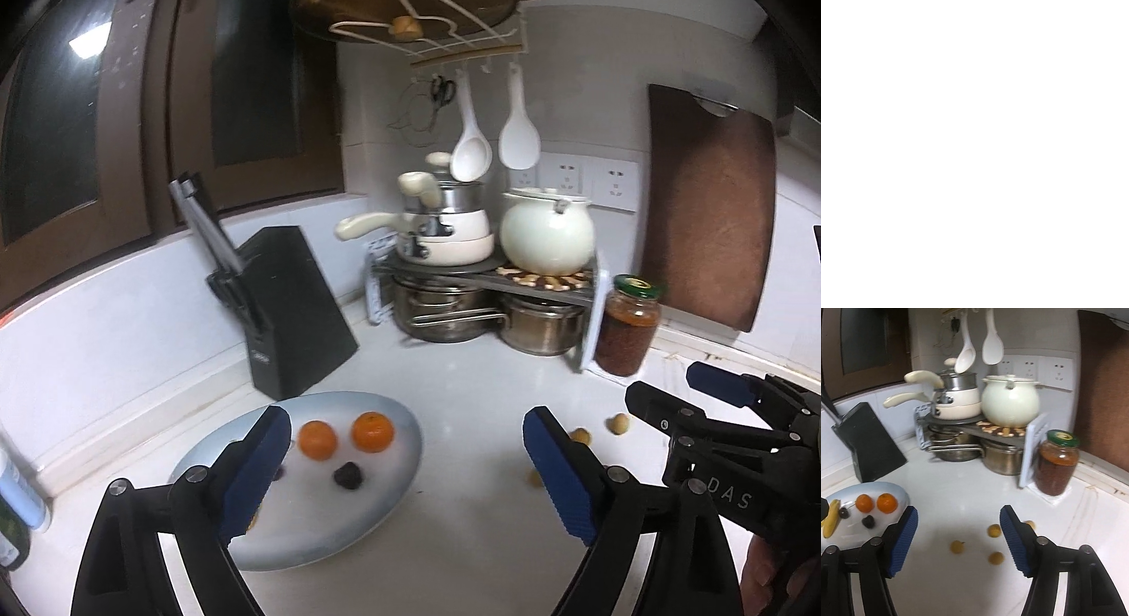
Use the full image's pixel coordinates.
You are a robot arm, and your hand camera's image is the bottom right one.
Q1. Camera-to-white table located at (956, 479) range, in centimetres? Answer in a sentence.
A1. The white table located at (956, 479) sits about 45.0 cm away.

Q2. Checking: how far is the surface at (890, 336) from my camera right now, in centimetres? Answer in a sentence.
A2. It's roughly 42.8 cm from the lens.

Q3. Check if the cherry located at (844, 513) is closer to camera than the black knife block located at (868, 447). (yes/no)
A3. yes

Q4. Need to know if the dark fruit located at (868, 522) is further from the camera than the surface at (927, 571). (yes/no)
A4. yes

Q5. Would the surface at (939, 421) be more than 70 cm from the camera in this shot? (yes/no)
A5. no

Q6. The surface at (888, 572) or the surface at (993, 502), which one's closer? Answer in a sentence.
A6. Pretty sure it's the surface at (888, 572).

